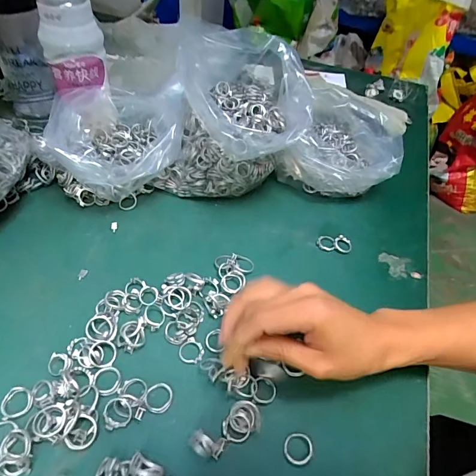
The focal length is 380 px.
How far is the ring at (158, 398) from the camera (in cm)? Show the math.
Edge pixels: (158, 383), (158, 414)
True size ≈ 2.4 cm
Size in the image = 414 - 383 = 31 px
Distance = focal length × true size / size in the image = 380 × 2.4 / 31 = 29.4 cm
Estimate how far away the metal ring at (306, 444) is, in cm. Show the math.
Edge pixels: (298, 432), (298, 466)
True size ≈ 2.5 cm
Size in the image = 466 - 432 = 34 px
Distance = focal length × true size / size in the image = 380 × 2.5 / 34 = 27.9 cm
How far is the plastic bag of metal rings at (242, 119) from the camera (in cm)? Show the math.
Edge pixels: (212, 24), (214, 198)
True size ≈ 19.9 cm
Size in the image = √((214 - 212)² + (198 - 24)²) = 174 px
Distance = focal length × true size / size in the image = 380 × 19.9 / 174 = 43.5 cm
